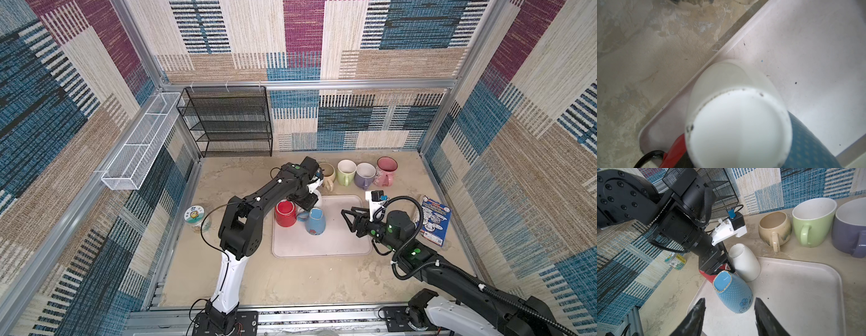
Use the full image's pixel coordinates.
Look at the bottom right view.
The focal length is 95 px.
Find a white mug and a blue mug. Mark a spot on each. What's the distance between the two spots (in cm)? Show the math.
White mug: pixel (744, 262), depth ≈ 26.6 cm
Blue mug: pixel (732, 293), depth ≈ 22.0 cm
Gap in the image plane ≈ 7.1 cm
Depth gap = 26.6 − 22.0 = 4.6 cm
Straight-line distance = √(gap in the image plane² + depth gap²) = √(7.1² + 4.6²) = 8.5 cm
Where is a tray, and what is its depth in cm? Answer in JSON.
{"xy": [800, 291], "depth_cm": 22.5}
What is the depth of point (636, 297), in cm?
57.7
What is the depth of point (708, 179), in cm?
57.1
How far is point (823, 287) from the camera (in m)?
0.210
